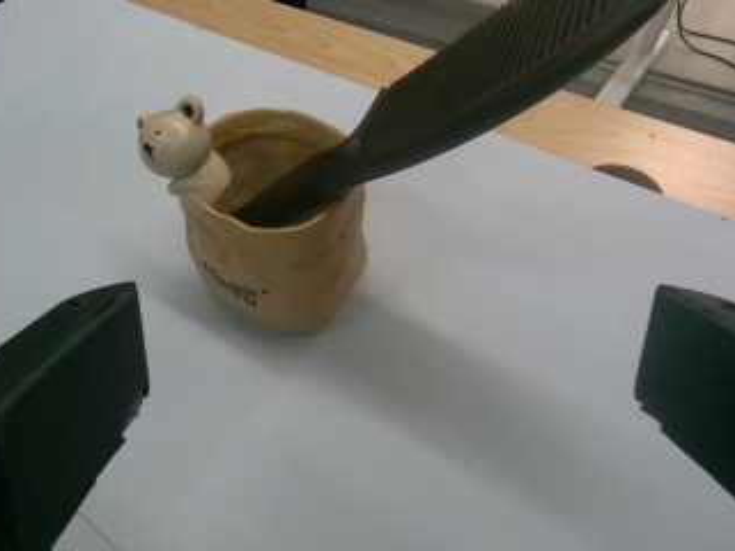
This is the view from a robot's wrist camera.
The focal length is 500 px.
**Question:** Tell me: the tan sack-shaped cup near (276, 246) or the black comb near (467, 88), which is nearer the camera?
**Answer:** The black comb is closer to the camera.

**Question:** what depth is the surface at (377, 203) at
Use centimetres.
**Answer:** Approximately 29.1cm.

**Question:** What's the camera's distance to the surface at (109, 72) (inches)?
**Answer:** Estimated at 14.8in.

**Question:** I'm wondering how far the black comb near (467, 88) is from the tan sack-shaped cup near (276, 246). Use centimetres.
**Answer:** Just about 8.9cm.

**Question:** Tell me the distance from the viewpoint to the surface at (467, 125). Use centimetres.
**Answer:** It's roughly 11.9cm from the lens.

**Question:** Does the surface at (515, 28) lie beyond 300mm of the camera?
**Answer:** nope

